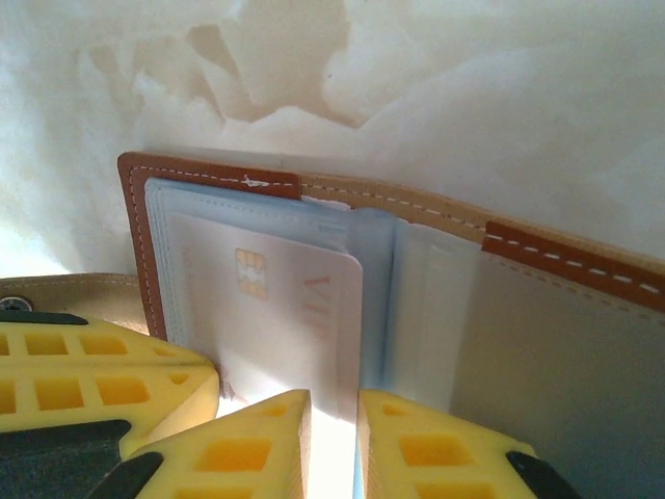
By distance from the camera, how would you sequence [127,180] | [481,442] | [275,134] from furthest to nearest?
[127,180]
[275,134]
[481,442]

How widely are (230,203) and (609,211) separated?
0.242 feet

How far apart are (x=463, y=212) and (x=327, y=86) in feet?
0.12

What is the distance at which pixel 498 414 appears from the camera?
7.7 cm

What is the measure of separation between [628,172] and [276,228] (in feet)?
0.21

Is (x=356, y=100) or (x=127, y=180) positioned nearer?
(x=356, y=100)

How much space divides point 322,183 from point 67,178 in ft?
0.32

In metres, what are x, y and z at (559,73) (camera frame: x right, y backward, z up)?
(0.036, -0.065, 0.029)

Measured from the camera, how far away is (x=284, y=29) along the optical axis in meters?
0.08

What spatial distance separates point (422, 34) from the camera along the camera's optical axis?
7.2 cm

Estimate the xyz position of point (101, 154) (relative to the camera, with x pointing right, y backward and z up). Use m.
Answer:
(-0.069, -0.122, 0.030)

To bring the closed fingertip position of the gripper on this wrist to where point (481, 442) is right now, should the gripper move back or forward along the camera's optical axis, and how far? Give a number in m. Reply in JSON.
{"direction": "back", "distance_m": 0.027}

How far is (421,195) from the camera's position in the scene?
0.08 m

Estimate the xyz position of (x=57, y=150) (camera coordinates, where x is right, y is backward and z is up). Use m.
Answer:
(-0.089, -0.130, 0.033)

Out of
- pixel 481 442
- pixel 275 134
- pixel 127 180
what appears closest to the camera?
pixel 481 442

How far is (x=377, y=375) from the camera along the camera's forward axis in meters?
0.09

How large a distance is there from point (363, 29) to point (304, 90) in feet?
0.06

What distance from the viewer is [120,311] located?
0.458 ft

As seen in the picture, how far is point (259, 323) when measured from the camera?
0.320ft

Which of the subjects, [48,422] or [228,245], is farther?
[228,245]

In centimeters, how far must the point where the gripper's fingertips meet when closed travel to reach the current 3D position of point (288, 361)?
1.5

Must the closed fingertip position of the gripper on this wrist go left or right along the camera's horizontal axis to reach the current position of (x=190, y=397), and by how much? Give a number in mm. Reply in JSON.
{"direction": "left", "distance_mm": 34}

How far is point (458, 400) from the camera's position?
0.08 m

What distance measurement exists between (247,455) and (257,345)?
1.26 inches

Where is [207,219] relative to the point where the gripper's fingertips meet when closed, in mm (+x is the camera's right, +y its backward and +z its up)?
(-30, -3, 43)

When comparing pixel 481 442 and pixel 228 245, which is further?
pixel 228 245

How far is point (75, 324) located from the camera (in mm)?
105
